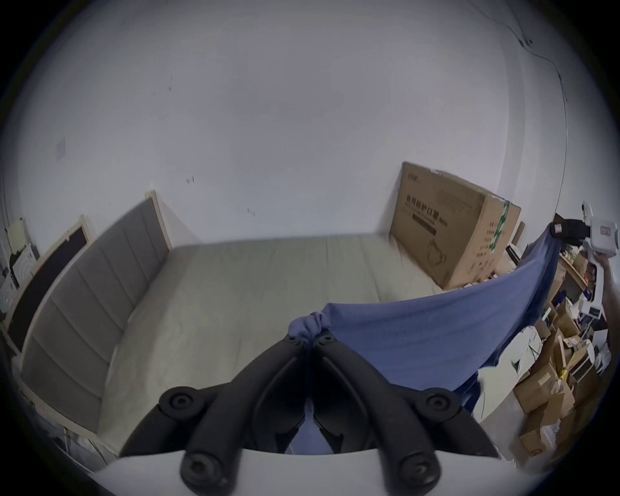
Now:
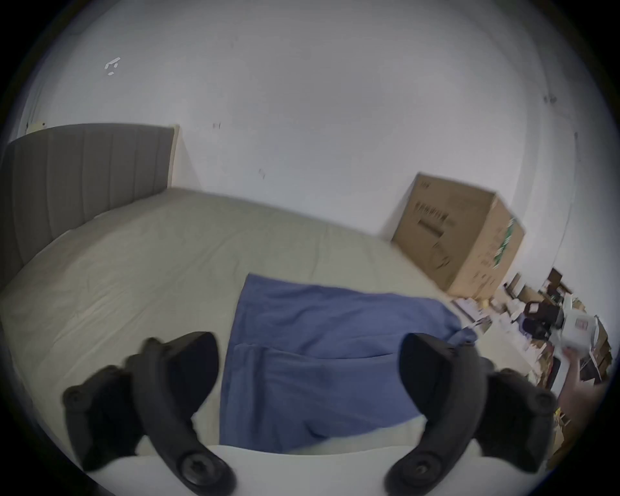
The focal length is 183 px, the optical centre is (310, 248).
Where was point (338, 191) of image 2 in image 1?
[328, 205]
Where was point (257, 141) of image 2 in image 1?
[235, 183]
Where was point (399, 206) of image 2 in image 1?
[391, 200]
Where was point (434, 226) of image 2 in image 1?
[427, 222]
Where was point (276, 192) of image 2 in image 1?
[270, 224]
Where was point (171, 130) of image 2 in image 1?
[149, 199]
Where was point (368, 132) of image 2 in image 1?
[343, 137]
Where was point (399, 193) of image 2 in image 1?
[388, 188]
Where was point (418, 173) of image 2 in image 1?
[404, 163]
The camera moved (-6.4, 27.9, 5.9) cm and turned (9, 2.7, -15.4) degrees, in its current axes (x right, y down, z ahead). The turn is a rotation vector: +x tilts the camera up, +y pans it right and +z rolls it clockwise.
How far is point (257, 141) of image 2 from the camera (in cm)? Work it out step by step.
In image 1: (235, 183)
Lens distortion: too large to triangulate
Depth by eye ≈ 87.1 cm
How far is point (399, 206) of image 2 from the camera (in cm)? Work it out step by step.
In image 1: (391, 200)
Lens distortion: too large to triangulate
Depth by eye ≈ 110.6 cm
